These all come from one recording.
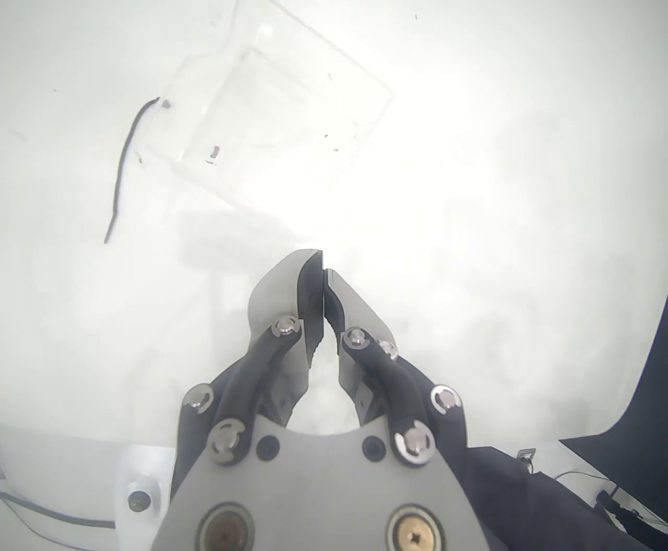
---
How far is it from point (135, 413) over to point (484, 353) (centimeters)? 27.9 centimeters.
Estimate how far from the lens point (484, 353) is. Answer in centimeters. 21.6 centimeters.
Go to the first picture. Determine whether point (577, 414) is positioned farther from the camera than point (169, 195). Yes.
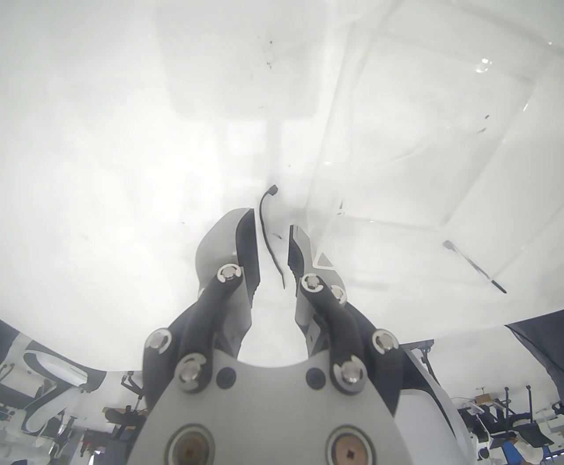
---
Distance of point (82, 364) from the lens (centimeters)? 33.2 centimeters.
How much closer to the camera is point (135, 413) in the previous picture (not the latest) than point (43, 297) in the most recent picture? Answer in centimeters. 4.5 centimeters.
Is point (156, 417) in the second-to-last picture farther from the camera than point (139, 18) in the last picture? Yes.
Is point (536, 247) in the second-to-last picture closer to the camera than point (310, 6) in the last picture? No.
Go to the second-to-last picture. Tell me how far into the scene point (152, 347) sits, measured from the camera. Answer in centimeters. 16.3 centimeters.
